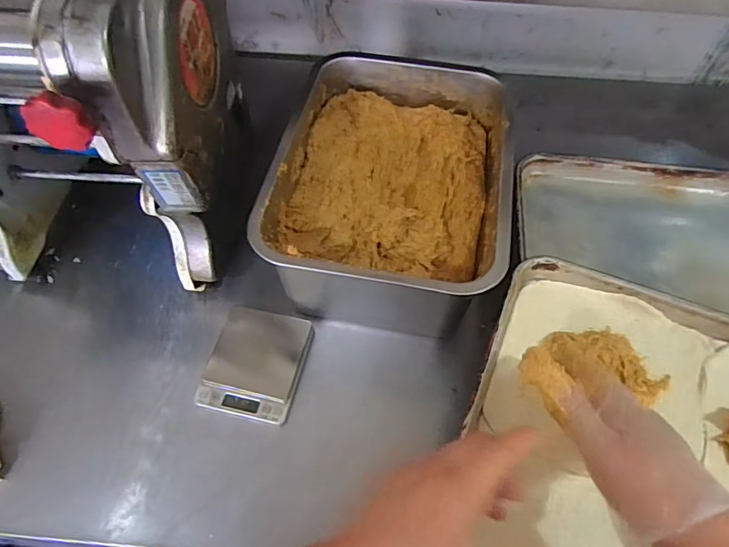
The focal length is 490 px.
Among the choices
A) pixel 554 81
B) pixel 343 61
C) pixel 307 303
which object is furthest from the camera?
pixel 554 81

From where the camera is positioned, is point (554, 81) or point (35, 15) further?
point (554, 81)

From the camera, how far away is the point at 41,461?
0.519 meters

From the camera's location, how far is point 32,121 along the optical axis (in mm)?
344

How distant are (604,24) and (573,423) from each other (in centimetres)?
80.6

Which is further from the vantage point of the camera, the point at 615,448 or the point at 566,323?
the point at 566,323

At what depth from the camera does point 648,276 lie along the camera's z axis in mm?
563

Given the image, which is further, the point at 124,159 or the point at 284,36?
the point at 284,36

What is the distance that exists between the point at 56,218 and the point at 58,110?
1.291 ft

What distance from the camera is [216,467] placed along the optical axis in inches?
20.19

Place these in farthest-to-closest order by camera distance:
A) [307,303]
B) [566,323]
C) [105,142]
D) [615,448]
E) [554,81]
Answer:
1. [554,81]
2. [307,303]
3. [566,323]
4. [105,142]
5. [615,448]

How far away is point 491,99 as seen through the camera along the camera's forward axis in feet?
2.171

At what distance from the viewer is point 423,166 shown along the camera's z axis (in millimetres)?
657

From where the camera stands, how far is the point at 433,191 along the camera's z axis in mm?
618

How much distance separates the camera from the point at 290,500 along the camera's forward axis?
19.99 inches

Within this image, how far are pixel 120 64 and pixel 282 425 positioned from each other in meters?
0.375

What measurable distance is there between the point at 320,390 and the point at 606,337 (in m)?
0.304

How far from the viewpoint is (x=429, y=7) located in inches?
33.53

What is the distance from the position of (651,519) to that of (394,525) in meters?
0.129

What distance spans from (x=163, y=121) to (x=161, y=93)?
2.1cm

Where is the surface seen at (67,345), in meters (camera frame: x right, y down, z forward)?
(-0.366, 0.089, 0.607)

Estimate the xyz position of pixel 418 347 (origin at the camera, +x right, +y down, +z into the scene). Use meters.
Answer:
(0.065, 0.089, 0.592)

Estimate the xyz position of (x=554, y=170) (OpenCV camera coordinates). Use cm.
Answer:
(24.2, -13.1, 62.7)
